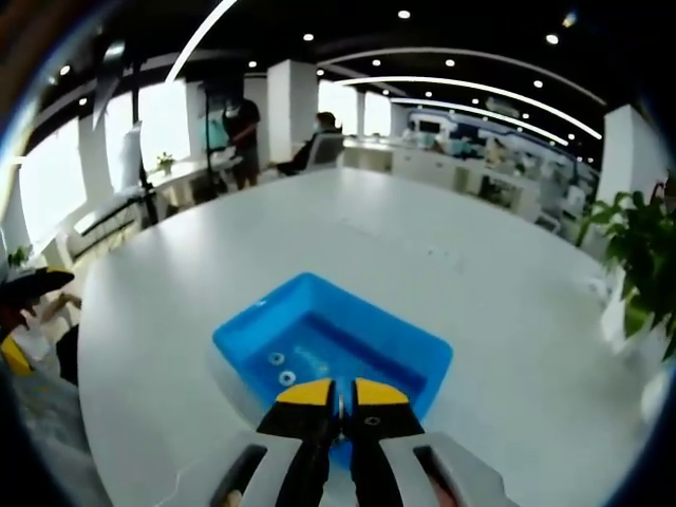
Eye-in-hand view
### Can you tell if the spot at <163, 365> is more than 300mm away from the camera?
Nope.

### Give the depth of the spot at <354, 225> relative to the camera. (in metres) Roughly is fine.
~0.47m.

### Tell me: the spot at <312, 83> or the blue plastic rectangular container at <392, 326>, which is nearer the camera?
The blue plastic rectangular container at <392, 326>.

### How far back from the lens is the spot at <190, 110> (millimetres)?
~2466mm.

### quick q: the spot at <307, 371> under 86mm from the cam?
Nope.

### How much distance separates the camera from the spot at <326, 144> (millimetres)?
~1575mm.

